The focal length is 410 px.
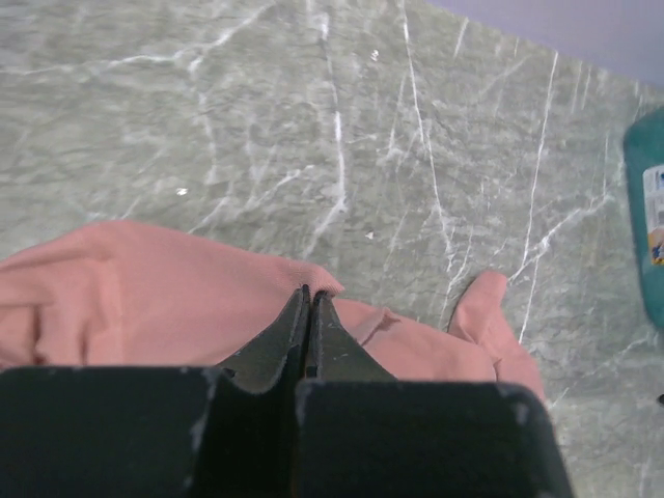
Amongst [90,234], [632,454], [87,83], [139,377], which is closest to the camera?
[139,377]

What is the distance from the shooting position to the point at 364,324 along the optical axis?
1.182 feet

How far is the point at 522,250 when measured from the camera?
0.47m

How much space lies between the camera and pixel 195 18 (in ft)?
1.21

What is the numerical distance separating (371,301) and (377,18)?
0.31 meters

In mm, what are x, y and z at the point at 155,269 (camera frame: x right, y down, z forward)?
(-134, 13, 310)

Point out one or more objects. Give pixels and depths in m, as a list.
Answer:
- shirt (135, 301): 0.301 m

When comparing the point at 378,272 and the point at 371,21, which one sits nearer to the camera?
the point at 378,272

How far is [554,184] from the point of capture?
1.652 feet

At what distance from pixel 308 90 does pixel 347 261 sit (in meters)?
0.17

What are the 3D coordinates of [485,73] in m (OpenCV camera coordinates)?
(0.188, -0.217, 0.490)

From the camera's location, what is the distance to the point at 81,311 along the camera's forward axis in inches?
11.32

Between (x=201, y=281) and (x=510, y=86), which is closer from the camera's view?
(x=201, y=281)

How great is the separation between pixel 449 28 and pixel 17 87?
443mm

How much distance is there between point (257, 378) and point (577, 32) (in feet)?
2.07

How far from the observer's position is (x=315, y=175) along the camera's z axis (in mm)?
388

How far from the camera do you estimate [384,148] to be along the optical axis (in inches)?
16.58

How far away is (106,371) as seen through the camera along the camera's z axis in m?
0.03
